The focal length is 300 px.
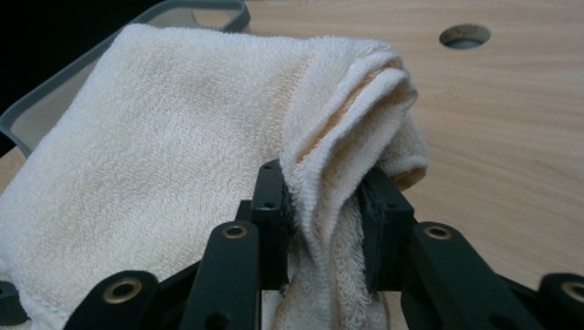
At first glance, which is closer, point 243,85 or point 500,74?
point 243,85

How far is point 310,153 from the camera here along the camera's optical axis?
8.2cm

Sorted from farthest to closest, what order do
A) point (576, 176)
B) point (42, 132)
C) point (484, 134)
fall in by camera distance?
point (42, 132) → point (484, 134) → point (576, 176)

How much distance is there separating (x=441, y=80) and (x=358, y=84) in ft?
0.848

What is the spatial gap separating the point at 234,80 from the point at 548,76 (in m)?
0.298

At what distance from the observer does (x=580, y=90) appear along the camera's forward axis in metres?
0.242

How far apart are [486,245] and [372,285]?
15.3 cm

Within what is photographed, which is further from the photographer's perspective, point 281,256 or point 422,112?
point 422,112

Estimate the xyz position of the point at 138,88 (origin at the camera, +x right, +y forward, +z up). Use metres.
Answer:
(-0.058, 0.113, 0.029)

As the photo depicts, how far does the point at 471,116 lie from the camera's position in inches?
10.12

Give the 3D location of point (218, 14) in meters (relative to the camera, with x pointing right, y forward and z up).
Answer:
(-0.102, 0.417, 0.211)

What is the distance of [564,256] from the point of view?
17.6cm

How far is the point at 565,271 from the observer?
17.1cm

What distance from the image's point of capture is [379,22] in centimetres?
39.3

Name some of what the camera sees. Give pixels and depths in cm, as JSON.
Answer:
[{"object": "towel", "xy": [331, 200], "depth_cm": 8.3}]

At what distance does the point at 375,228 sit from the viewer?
0.251ft

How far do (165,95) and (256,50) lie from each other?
39 mm

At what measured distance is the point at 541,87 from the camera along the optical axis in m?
0.255
